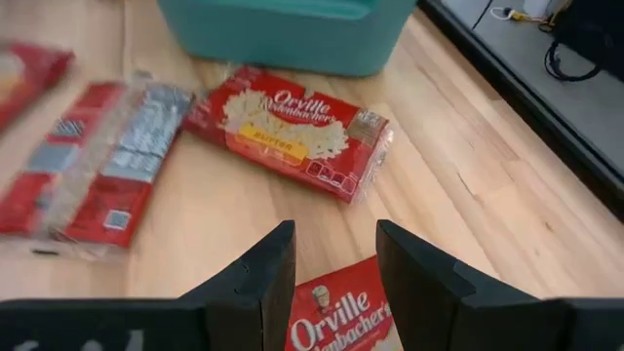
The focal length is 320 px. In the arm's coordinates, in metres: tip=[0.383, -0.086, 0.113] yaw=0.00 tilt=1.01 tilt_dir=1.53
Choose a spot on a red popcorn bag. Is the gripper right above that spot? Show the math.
Red popcorn bag: pixel (317, 137)
Going straight down, the gripper lands at: (315, 310)
Error right in the image ≈ 0.002 m
Error up in the image ≈ 0.141 m
Image right, in the arm's axes = (cos(yaw), sin(yaw)) = (cos(0.00), sin(0.00)) = (1.000, 0.000)
Image up, in the arm's axes = (-sin(yaw), cos(yaw)) = (0.000, 1.000)
Move = error right × image right + error up × image up = 0.002 × (1.000, 0.000) + 0.141 × (0.000, 1.000) = (0.002, 0.141) m
Goal = tip + move = (0.383, -0.086) + (0.002, 0.141) = (0.385, 0.055) m
Length of the move = √(0.002² + 0.141²) = 0.141 m
Lined up (within 0.02 m)? 0.141 ≥ 0.02, so no
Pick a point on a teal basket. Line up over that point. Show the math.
Teal basket: pixel (322, 35)
Going straight down, the gripper lands at: (315, 310)
Error right in the image ≈ 0.003 m
Error up in the image ≈ 0.230 m
Image right, in the arm's axes = (cos(yaw), sin(yaw)) = (cos(0.00), sin(0.00)) = (1.000, 0.000)
Image up, in the arm's axes = (-sin(yaw), cos(yaw)) = (0.000, 1.000)
Move = error right × image right + error up × image up = 0.003 × (1.000, 0.000) + 0.230 × (0.000, 1.000) = (0.003, 0.230) m
Goal = tip + move = (0.383, -0.086) + (0.003, 0.230) = (0.386, 0.144) m
Length of the move = √(0.003² + 0.230²) = 0.230 m
Lined up before moving (within 0.02 m)? 0.230 ≥ 0.02, so no
